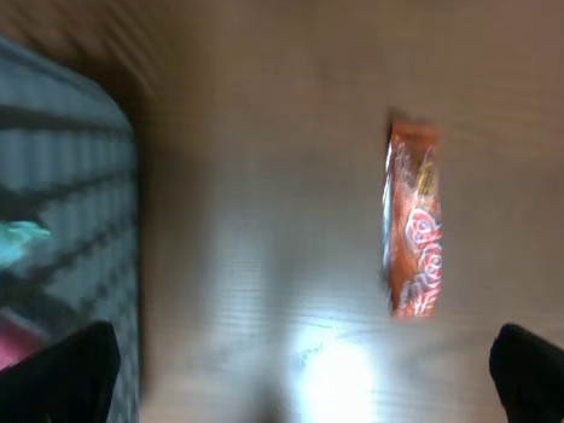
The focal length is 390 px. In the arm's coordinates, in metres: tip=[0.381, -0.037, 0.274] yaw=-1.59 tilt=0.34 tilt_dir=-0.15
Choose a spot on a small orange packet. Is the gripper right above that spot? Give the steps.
Small orange packet: at (411, 197)
Going straight down, the gripper lands at: (287, 207)
Offset right in the picture ≈ 0.118 m
Offset up in the picture ≈ 0.011 m
Picture right, in the arm's axes = (cos(yaw), sin(yaw)) = (cos(-1.59), sin(-1.59)) = (-0.019, -1.000)
Picture up, in the arm's axes = (-sin(yaw), cos(yaw)) = (1.000, -0.019)
Move = offset right × picture right + offset up × picture up = 0.118 × (-0.019, -1.000) + 0.011 × (1.000, -0.019) = (0.009, -0.118) m
New position = tip + move = (0.381, -0.037) + (0.009, -0.118) = (0.390, -0.155) m
Distance to move = √(0.009² + (-0.118)²) = 0.118 m
Lined up (within 0.02 m)? 0.118 ≥ 0.02, so no
